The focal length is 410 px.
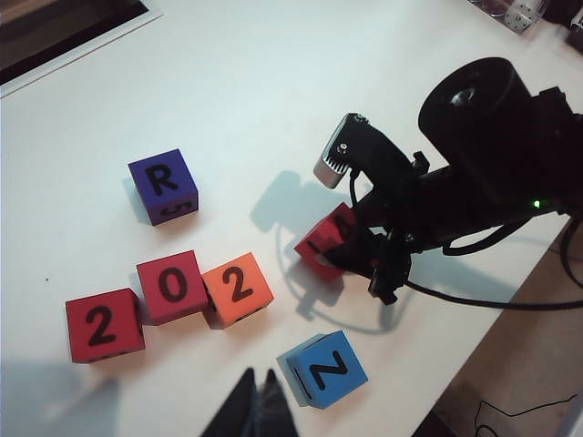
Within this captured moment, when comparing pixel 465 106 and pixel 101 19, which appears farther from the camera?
pixel 101 19

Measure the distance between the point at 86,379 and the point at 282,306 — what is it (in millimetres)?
190

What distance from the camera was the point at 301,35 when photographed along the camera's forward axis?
0.56 metres

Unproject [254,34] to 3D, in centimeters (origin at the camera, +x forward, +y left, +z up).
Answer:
(54.6, 5.9, 24.4)

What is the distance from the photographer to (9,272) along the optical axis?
15.29 inches

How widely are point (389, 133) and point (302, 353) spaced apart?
30.8 cm

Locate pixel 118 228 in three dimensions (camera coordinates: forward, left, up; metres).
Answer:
(0.424, 0.184, -0.010)

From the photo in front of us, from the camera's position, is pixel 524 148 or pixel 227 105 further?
pixel 227 105

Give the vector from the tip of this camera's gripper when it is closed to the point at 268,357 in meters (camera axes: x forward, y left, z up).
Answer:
(0.317, 0.022, -0.099)

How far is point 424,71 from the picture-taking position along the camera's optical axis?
58.7 centimetres

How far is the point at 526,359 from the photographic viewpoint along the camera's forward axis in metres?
1.28

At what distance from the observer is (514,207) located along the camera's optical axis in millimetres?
277

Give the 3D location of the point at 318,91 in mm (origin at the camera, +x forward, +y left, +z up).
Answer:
(537, -25, 166)

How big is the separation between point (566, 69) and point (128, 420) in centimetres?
76.1

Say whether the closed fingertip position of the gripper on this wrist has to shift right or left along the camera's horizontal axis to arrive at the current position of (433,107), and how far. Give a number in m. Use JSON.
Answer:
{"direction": "right", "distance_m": 0.095}

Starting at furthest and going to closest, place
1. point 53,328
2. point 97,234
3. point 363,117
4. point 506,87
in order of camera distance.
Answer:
point 97,234, point 53,328, point 363,117, point 506,87

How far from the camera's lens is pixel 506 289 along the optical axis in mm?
496

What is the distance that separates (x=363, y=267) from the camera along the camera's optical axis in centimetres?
36.9

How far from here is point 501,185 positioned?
0.26 meters

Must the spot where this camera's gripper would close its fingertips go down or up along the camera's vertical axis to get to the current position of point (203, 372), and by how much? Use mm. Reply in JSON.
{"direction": "down", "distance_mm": 108}

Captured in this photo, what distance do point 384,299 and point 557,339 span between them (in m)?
1.31

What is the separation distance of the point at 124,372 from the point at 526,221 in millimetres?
360

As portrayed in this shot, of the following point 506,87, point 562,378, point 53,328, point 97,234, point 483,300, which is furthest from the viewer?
point 562,378

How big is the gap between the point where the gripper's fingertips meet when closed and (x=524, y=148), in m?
0.22

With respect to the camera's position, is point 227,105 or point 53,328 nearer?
point 53,328

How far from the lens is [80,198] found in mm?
426

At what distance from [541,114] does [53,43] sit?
0.51 metres
